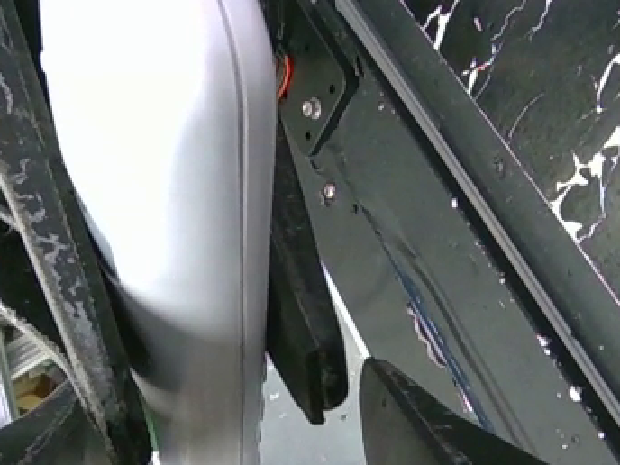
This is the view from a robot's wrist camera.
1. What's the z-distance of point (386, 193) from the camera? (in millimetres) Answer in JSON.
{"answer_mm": 426}
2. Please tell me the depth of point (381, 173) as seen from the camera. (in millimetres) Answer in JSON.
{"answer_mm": 428}
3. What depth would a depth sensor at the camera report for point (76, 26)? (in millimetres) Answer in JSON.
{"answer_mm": 73}
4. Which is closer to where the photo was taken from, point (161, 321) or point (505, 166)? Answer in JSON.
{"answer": "point (161, 321)"}
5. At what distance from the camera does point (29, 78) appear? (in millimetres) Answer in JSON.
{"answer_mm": 95}
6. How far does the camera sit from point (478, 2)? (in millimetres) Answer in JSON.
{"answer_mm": 358}
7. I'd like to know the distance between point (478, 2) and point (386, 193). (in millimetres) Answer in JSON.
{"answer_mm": 118}
